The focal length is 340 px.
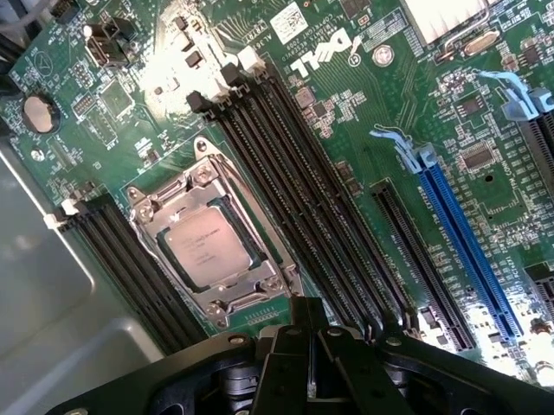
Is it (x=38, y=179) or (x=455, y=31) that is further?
(x=38, y=179)

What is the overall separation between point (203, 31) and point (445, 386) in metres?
0.161

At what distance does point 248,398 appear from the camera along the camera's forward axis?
10.2 centimetres

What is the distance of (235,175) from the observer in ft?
0.562

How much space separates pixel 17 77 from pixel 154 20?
98mm

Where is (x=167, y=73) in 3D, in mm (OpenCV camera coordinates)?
(-53, -67, 165)

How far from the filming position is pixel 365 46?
13.6 centimetres

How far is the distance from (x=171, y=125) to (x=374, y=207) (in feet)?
0.357

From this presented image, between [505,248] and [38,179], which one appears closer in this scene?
[505,248]

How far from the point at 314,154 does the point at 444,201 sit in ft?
0.189

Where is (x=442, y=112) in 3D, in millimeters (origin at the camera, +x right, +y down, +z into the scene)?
(67, -40, 136)

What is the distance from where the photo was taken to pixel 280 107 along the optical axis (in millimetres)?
151

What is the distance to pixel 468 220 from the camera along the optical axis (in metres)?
0.148

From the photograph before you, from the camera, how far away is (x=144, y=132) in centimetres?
18.0

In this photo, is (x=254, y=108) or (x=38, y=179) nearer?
(x=254, y=108)

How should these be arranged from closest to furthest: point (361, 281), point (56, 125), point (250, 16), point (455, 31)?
point (455, 31) → point (250, 16) → point (361, 281) → point (56, 125)

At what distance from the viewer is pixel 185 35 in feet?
0.509

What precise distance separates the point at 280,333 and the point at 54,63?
0.606 feet

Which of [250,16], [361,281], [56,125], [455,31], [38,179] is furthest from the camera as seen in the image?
[38,179]

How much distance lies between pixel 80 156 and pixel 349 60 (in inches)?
6.28

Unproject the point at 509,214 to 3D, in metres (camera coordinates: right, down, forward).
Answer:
(0.098, 0.001, 0.142)

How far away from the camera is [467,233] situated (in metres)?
0.139

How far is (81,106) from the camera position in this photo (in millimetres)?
186
